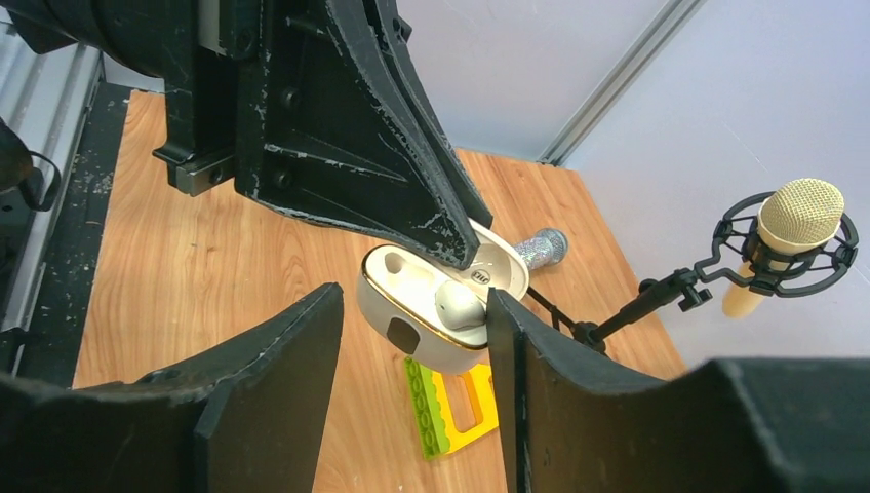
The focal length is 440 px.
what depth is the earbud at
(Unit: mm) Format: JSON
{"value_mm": 142}
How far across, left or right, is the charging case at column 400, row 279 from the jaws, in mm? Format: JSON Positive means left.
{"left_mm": 4}
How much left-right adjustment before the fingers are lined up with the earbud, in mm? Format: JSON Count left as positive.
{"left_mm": -16}
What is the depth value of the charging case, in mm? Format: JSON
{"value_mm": 150}
